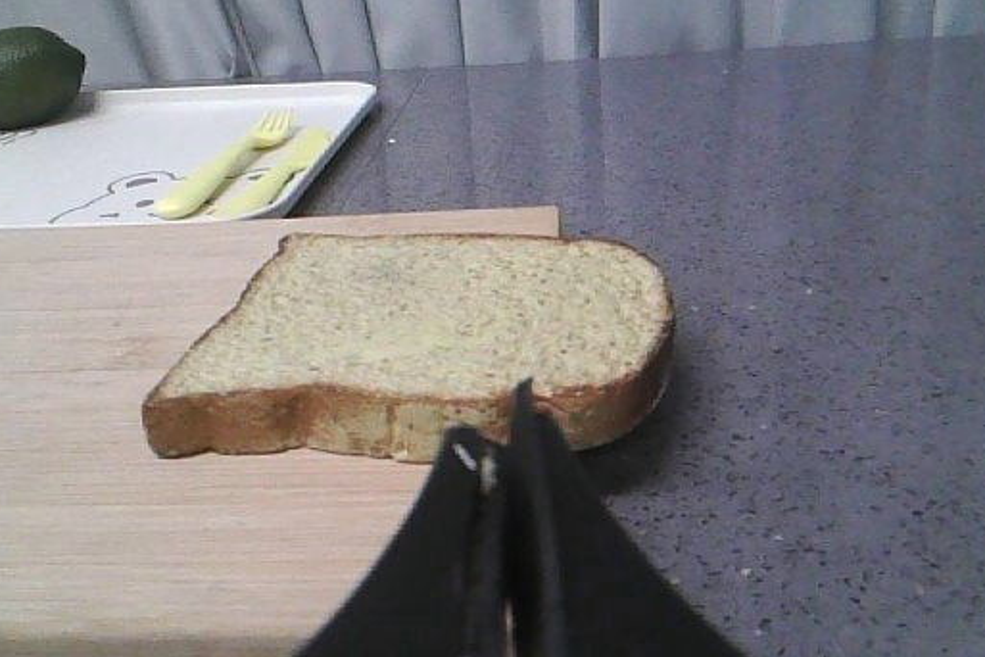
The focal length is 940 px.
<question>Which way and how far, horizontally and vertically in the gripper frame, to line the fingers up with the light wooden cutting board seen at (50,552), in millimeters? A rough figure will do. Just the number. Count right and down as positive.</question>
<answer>(-109, 81)</answer>
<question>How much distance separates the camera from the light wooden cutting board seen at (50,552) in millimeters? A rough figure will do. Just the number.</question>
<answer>230</answer>
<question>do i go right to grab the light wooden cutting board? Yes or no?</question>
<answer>No</answer>
